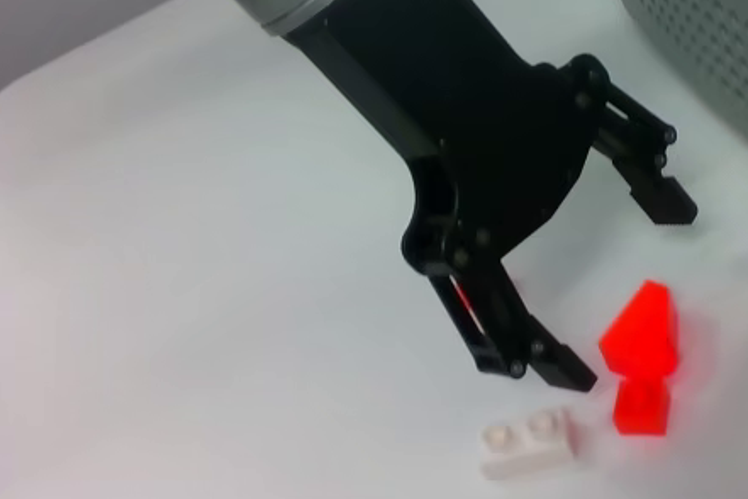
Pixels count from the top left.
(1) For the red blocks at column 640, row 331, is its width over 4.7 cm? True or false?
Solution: false
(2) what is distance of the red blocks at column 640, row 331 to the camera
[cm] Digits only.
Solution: 35
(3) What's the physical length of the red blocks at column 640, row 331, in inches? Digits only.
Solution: 2
